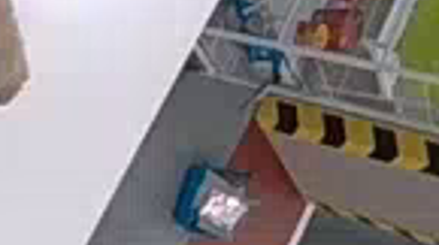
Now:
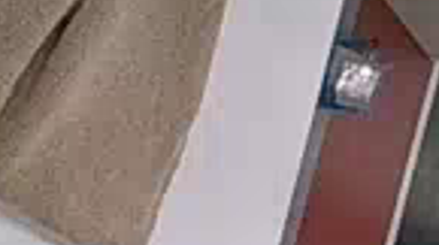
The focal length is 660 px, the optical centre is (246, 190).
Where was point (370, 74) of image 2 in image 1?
[237, 205]
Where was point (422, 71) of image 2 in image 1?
[293, 210]
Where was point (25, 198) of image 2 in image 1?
out of view
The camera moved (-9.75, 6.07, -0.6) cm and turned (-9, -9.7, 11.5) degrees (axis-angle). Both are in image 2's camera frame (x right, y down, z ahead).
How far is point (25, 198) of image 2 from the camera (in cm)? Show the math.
Match in image 1: out of view, so can't triangulate
Depth: about 32.2 cm
